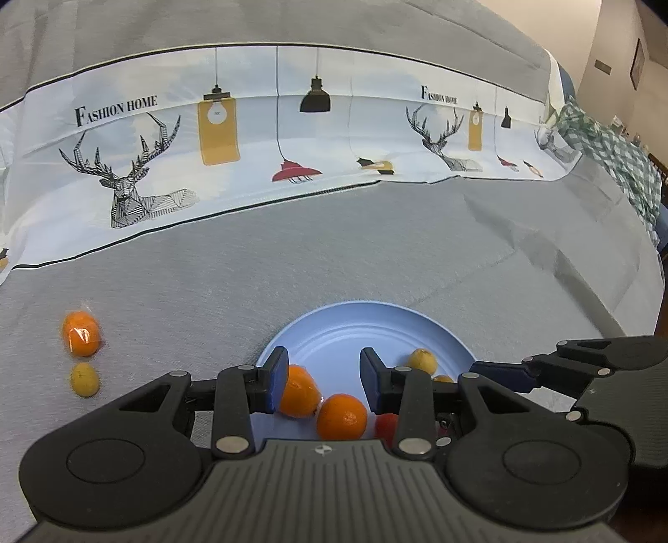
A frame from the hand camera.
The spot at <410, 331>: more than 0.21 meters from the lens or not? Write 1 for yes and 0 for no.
1
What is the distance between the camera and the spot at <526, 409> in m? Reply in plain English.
About 0.067 meters.
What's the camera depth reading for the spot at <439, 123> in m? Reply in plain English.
About 0.603 meters.
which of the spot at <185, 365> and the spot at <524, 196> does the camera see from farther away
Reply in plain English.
Farther: the spot at <524, 196>
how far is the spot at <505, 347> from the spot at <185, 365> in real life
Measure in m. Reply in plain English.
Close to 0.318 meters.
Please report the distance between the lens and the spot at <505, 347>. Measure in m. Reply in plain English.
0.293 meters from the camera.
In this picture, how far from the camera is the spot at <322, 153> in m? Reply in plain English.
About 0.503 meters.
